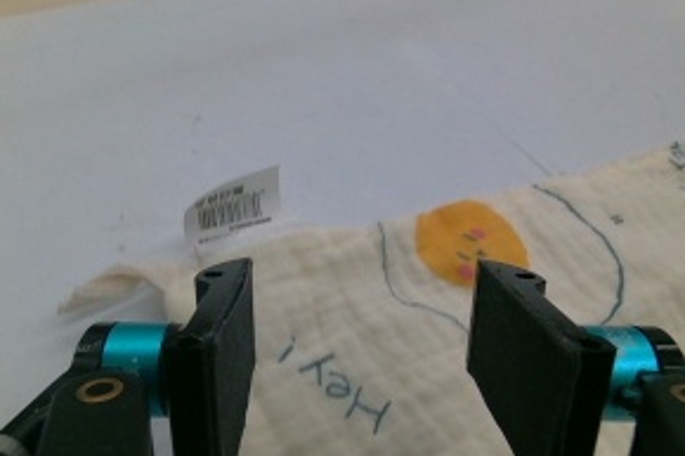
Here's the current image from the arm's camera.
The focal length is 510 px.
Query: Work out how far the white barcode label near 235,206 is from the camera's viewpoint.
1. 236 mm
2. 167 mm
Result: 2
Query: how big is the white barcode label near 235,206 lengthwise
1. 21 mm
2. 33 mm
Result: 2
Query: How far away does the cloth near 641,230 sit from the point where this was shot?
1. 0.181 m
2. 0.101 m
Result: 1
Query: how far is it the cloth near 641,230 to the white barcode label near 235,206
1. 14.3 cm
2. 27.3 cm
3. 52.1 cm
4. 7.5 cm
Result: 1
